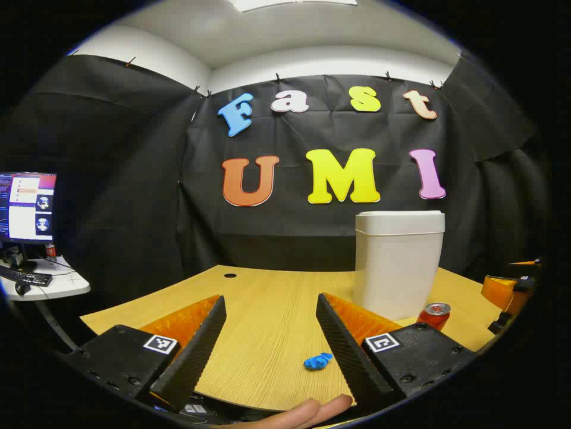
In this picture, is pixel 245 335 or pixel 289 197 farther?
pixel 289 197

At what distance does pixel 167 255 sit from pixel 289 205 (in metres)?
0.619

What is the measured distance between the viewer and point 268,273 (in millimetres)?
693

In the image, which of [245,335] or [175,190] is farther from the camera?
[175,190]

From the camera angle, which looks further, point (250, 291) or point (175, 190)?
point (175, 190)

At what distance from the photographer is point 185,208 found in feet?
2.689

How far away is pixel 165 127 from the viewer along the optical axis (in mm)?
700

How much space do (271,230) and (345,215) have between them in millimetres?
311

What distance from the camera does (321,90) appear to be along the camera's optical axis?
861 millimetres

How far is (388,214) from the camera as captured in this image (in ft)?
0.998

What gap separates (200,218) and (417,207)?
982mm

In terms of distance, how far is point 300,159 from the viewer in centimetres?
81.6

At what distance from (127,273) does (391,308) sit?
89.6 cm

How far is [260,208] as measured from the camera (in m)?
0.804

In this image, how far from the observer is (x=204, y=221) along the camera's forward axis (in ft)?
2.667

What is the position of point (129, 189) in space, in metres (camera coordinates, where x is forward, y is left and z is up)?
(0.572, 0.624, 0.119)

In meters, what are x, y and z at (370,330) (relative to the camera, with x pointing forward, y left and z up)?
(0.083, -0.051, -0.075)

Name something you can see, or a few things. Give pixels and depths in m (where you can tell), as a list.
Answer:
- monitor [21,207]
- blue crumpled paper [318,361]
- small side table [62,285]
- can [435,314]
- white garbage bin [398,268]: 0.302 m
